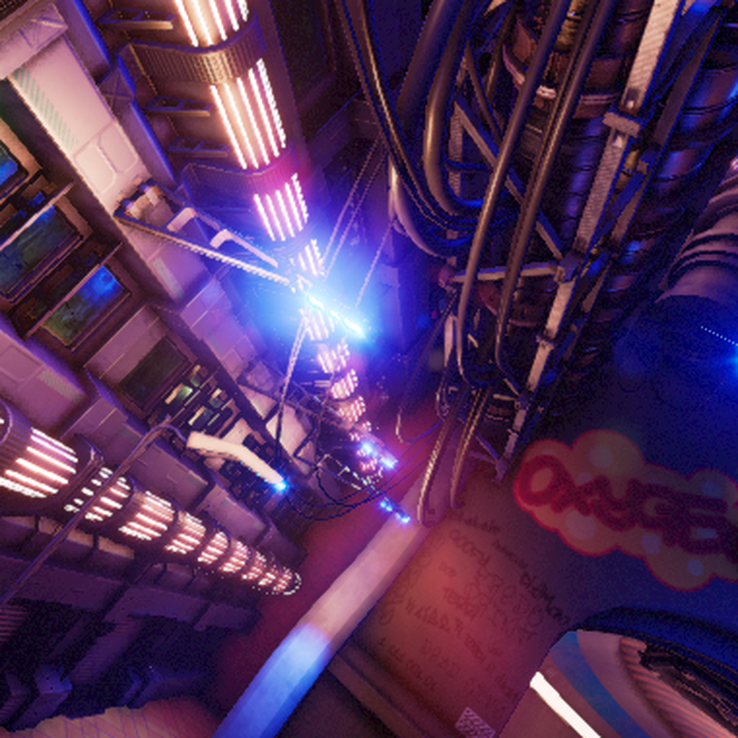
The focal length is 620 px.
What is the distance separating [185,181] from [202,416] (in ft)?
19.3

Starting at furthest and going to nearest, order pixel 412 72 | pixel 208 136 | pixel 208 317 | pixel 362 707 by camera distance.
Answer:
1. pixel 362 707
2. pixel 208 317
3. pixel 208 136
4. pixel 412 72

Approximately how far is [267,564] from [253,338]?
8.23 metres

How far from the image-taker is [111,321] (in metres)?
8.48

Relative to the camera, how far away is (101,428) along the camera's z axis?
8.57 m

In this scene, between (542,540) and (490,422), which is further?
(542,540)

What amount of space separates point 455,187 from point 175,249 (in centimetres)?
399

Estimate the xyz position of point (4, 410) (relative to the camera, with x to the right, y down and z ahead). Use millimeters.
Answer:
(-3976, 424, 6596)

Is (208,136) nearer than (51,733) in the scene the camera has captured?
Yes

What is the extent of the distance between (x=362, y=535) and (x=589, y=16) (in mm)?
19449

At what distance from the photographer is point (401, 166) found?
15.6ft

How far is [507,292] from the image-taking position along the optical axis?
7799mm

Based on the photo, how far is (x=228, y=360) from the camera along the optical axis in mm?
10635

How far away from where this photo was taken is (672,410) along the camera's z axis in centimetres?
2111

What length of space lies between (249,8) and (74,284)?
145 inches

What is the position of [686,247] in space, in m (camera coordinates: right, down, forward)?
(10.18, -4.05, 20.45)

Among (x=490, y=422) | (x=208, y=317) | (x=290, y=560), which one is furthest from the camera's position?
(x=290, y=560)

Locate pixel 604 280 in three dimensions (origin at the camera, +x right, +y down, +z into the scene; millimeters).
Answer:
(4549, -1800, 12299)

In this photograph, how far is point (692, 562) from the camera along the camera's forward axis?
19.4 meters

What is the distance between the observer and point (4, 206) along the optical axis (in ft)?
20.0

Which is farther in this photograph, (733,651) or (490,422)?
(733,651)

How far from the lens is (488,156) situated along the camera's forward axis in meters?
7.43

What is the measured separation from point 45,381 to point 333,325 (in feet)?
18.9
